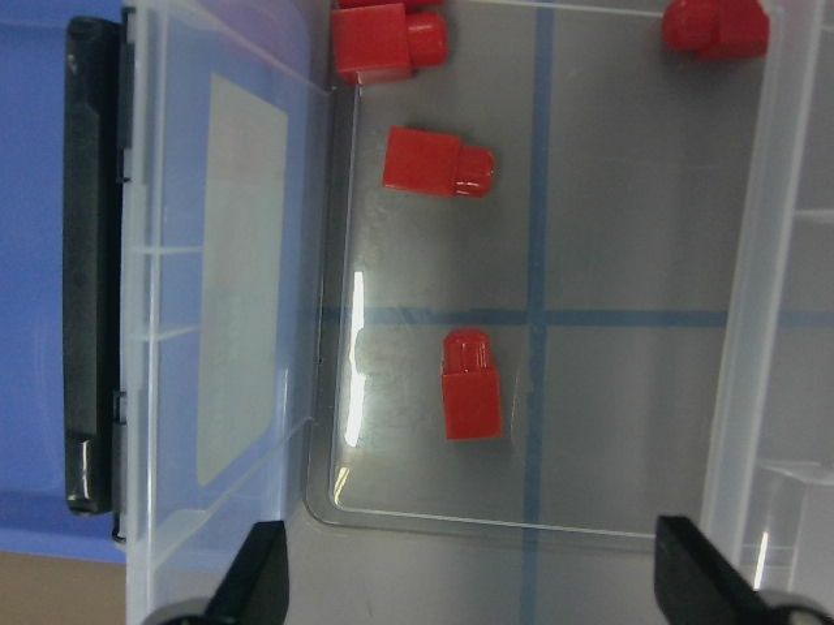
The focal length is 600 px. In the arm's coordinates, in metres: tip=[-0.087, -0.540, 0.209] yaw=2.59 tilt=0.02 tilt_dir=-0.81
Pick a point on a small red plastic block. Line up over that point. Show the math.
Small red plastic block: pixel (471, 374)
Where the gripper would land: (451, 386)
Gap right in the image ~ 0.010 m
Gap up in the image ~ 0.006 m
Image right, in the arm's axes = (cos(yaw), sin(yaw)) = (cos(2.59), sin(2.59)) = (-0.852, 0.524)
Image up, in the arm's axes = (-sin(yaw), cos(yaw)) = (-0.524, -0.852)
Move = gap right * image right + gap up * image up = 0.010 * (-0.852, 0.524) + 0.006 * (-0.524, -0.852) = (-0.012, 0.000) m
Goal = tip + move = (-0.087, -0.540) + (-0.012, 0.000) = (-0.099, -0.540) m
Length of the move = sqrt((-0.012)**2 + 0.000**2) = 0.012 m
Lined up already (within 0.02 m)? 0.012 < 0.02, so yes
